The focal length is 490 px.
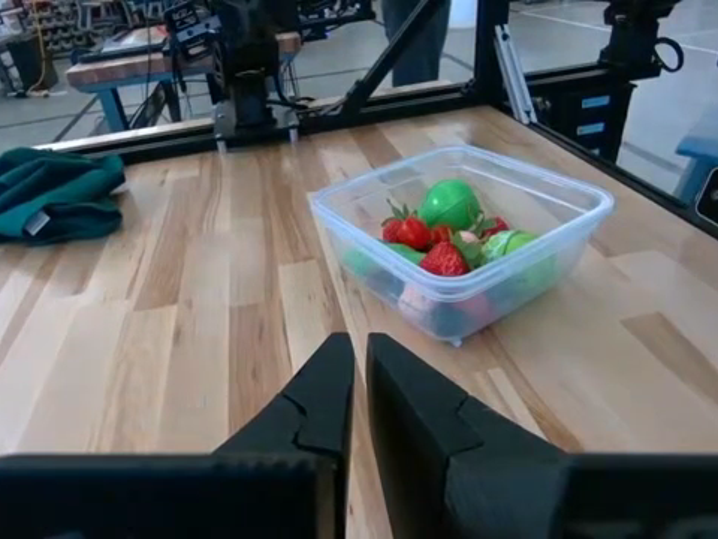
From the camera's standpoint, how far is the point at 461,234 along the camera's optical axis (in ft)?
1.246

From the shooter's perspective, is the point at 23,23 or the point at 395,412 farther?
the point at 23,23

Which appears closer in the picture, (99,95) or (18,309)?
(18,309)

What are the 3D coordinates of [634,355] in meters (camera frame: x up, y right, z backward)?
(-0.054, 0.172, -0.315)

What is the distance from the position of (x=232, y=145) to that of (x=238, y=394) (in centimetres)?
47.1

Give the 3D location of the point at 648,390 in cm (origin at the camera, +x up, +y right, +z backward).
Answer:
(-7.0, 16.8, -29.2)

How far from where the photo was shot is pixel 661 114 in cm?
215.4

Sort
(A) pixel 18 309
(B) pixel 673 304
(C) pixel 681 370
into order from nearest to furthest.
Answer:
(C) pixel 681 370 < (B) pixel 673 304 < (A) pixel 18 309

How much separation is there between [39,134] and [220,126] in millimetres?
3746

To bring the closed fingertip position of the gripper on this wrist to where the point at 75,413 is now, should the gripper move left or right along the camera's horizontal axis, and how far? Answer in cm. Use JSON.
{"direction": "left", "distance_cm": 18.9}

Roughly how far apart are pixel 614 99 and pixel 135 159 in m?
0.744

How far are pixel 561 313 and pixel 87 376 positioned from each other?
13.38 inches

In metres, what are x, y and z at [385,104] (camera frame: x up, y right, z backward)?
(0.249, 0.038, -0.735)

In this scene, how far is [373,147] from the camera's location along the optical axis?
643mm

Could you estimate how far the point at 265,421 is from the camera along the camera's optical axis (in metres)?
0.065

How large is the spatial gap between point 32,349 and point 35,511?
402 millimetres

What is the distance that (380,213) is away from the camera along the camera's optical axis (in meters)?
0.432

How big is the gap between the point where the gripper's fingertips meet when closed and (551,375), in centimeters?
23.2

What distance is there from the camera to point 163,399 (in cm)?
31.0

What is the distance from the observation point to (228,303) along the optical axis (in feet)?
1.281

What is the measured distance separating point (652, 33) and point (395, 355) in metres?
0.864

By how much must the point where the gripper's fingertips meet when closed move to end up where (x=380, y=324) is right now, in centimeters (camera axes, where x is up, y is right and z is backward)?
(-2.0, 1.3, -24.6)

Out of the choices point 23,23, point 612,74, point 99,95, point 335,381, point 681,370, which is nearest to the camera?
point 335,381

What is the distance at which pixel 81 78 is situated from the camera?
1422 mm

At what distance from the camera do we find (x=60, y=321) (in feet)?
1.262

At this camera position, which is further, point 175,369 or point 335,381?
point 175,369

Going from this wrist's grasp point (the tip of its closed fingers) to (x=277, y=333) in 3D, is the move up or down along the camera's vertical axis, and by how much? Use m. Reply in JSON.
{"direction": "down", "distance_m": 0.027}
